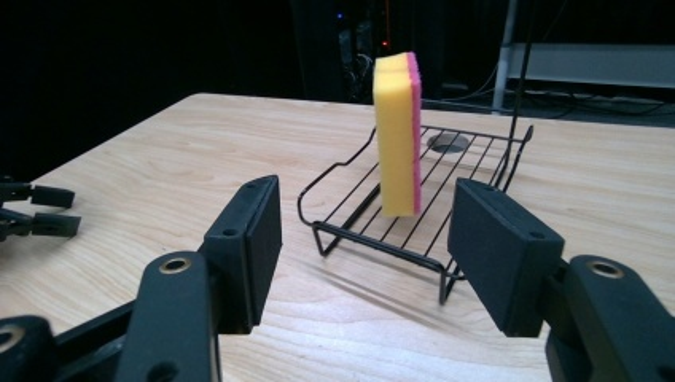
<question>What's the depth to the yellow sponge in millimetres? Digits only.</question>
<answer>218</answer>
<question>Does a 14 mm opening suffice to grasp the yellow sponge across its width?</question>
<answer>no</answer>
<question>What's your best estimate of how long the yellow sponge is in millimetres? Digits only.</question>
<answer>123</answer>
